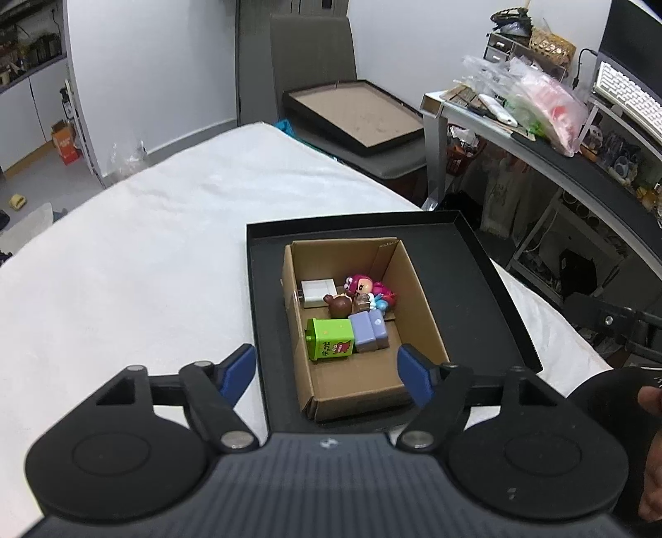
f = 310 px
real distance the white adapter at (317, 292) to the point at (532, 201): 69 centimeters.
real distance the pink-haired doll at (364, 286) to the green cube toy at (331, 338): 10 centimeters.
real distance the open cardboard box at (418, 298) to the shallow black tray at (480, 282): 21 centimeters.
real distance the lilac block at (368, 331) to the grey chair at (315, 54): 92 centimeters.
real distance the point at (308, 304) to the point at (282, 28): 84 centimeters.
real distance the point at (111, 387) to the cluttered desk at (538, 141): 65 centimeters.
